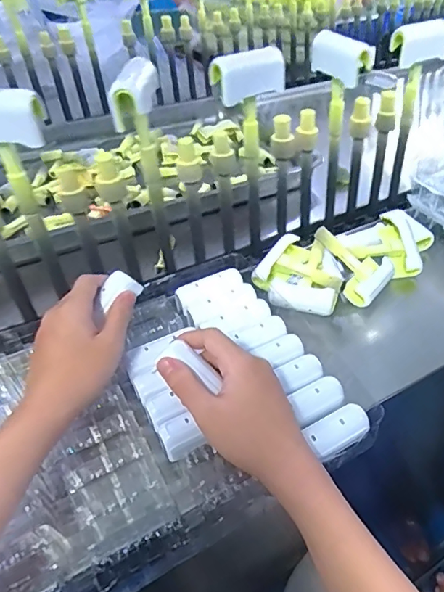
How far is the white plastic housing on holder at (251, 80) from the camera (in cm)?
47.0
